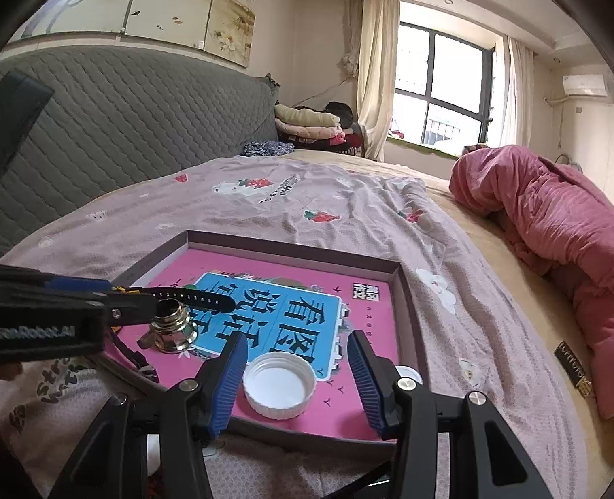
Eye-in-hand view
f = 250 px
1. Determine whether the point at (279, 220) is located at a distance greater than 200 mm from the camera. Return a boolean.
true
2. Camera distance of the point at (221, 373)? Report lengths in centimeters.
7.9 cm
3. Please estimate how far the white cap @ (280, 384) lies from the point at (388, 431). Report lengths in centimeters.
11.5 cm
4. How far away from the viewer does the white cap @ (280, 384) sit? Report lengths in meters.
0.156 m
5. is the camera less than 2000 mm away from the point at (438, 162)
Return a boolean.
false
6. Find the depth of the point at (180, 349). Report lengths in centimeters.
17.7 cm
